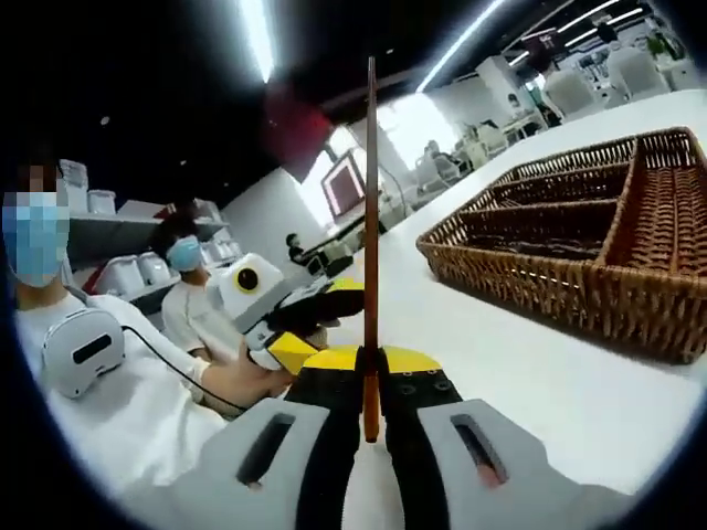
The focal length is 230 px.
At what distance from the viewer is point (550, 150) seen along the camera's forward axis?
0.469 metres

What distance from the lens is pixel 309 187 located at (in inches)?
149.75

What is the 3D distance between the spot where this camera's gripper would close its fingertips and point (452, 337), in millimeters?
87

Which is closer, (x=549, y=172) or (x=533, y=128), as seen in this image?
(x=549, y=172)

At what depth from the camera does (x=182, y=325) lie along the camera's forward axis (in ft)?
1.898

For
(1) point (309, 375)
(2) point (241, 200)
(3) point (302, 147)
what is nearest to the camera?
(1) point (309, 375)

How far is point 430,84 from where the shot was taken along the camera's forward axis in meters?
3.792

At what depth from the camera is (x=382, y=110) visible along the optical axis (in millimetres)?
3830

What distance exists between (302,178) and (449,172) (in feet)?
9.555

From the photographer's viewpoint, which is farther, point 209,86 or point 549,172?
point 209,86

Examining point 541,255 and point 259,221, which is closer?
point 541,255

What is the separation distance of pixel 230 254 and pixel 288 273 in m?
1.350

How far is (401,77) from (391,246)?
4.223 metres

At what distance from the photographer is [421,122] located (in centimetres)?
387.3

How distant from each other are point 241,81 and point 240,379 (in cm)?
290.6

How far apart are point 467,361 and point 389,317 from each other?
0.145 m

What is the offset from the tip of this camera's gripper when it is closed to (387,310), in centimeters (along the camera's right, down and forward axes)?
(1.6, 2.8, 17.7)

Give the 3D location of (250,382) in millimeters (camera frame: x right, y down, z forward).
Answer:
(-156, 180, 247)

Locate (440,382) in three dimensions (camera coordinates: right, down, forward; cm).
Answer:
(2.7, 4.9, 7.3)

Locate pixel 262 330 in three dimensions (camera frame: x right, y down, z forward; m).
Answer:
(-0.095, 0.075, 0.189)

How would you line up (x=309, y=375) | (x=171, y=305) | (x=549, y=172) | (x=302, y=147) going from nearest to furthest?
(x=309, y=375)
(x=549, y=172)
(x=171, y=305)
(x=302, y=147)

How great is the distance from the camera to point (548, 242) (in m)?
0.180

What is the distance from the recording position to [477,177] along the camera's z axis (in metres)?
0.739

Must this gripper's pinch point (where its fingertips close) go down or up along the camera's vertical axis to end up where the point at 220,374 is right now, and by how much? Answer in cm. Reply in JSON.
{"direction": "down", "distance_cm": 14.1}

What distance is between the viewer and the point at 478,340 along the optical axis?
0.159 m

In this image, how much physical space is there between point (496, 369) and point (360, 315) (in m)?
0.238

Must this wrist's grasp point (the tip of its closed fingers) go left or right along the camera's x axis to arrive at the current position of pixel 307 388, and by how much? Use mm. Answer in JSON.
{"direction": "left", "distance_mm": 32}
